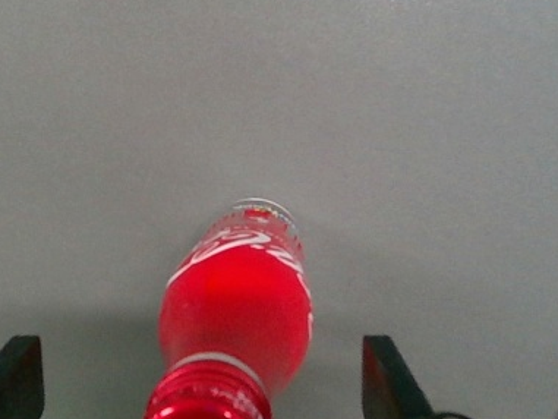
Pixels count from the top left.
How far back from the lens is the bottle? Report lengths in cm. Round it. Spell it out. Fifteen centimetres.
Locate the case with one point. Not in the image.
